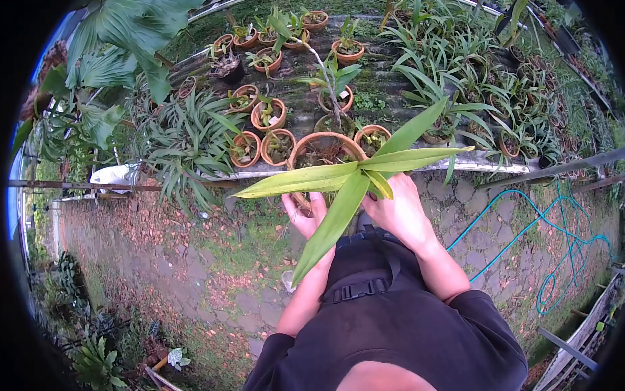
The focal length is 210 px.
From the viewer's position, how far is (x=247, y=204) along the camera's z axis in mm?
1495

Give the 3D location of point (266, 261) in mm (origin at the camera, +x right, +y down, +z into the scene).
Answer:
(-345, 484, 1443)

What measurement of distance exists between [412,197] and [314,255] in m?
0.18

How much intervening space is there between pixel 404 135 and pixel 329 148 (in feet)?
0.58

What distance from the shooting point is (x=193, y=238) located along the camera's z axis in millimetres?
1509

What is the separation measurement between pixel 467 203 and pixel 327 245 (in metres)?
1.49

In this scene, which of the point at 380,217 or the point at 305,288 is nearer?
the point at 380,217

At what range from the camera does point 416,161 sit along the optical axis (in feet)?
0.64

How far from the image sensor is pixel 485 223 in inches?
44.48

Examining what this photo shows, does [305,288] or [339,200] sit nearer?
[339,200]

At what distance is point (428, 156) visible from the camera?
0.610 ft

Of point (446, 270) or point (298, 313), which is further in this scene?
point (298, 313)

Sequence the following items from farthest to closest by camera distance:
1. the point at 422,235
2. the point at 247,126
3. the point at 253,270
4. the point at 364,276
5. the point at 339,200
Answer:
1. the point at 253,270
2. the point at 247,126
3. the point at 364,276
4. the point at 422,235
5. the point at 339,200

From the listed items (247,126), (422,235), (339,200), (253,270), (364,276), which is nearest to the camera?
(339,200)

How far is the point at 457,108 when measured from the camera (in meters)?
0.54

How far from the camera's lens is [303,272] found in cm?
15.8

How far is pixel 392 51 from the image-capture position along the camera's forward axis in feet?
2.69

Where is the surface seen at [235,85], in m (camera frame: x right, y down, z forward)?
(-0.417, -0.579, 0.931)

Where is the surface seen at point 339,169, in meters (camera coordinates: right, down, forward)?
(0.026, -0.025, 0.197)

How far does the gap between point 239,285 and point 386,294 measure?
1.43 meters

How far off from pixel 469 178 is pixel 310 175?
5.039ft

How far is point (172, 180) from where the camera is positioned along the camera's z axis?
0.70 metres

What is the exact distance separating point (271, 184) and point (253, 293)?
1523 mm
